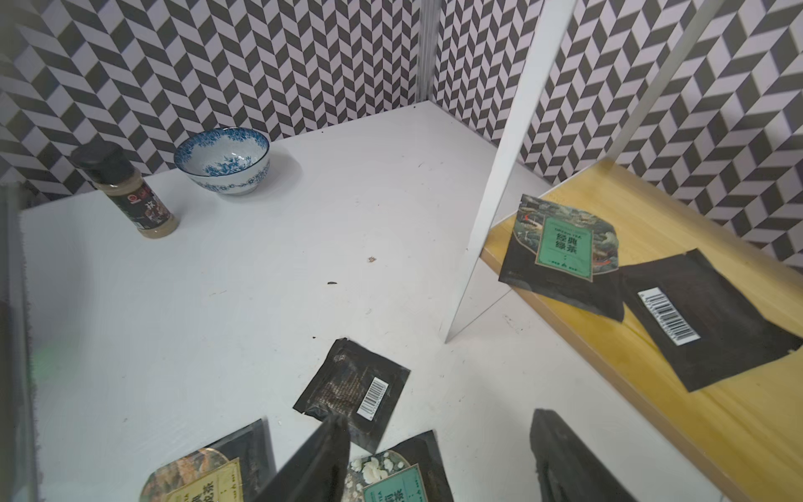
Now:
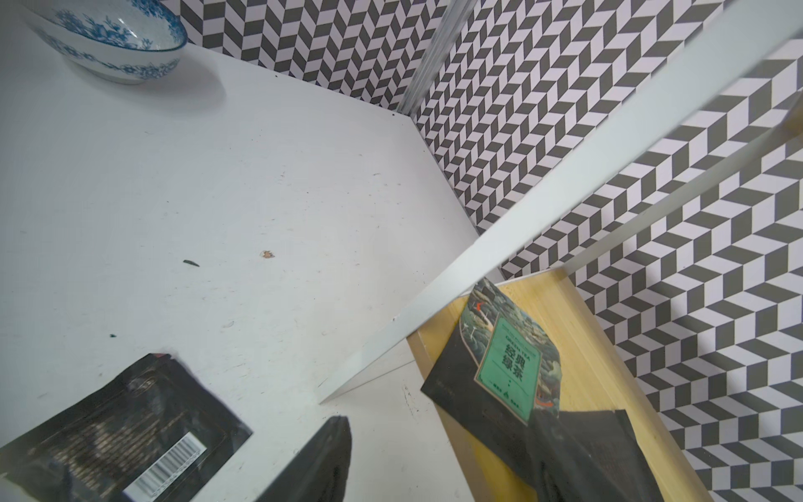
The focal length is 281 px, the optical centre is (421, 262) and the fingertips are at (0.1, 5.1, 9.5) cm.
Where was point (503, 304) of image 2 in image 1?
[548, 208]
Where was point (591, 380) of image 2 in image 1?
[656, 237]
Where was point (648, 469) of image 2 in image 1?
[730, 285]
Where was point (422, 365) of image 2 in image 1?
[494, 267]
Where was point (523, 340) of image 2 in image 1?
[573, 226]
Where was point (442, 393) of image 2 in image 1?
[514, 278]
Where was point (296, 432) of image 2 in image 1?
[437, 364]
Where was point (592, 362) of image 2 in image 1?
[655, 224]
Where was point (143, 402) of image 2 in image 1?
[345, 366]
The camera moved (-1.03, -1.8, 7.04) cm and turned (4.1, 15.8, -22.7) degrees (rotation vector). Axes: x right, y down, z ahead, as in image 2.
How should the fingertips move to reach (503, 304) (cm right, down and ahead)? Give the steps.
Match in image 1: (548, 208)
Lens distortion: small, but non-square pixels can throw off triangulation
Estimated depth ≈ 17.7 cm
Right of the camera ≈ 5.2 cm
Down from the camera ≈ 2.4 cm
From the fingertips = (right, down, depth) - fingertips = (5.2, 2.4, 17.7) - (0.1, 5.1, 9.5) = (5.1, -2.7, 8.2) cm
Between the fingers? no
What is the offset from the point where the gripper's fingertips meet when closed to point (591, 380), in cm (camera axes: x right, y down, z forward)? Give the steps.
Match in image 1: (656, 237)
Lens distortion: small, but non-square pixels can throw off triangulation
Estimated depth ≈ 18.5 cm
Right of the camera ≈ 11.1 cm
Down from the camera ≈ 7.2 cm
From the fingertips = (right, down, depth) - fingertips = (11.1, 7.2, 18.5) - (0.1, 5.1, 9.5) = (11.0, 2.1, 9.0) cm
Between the fingers? no
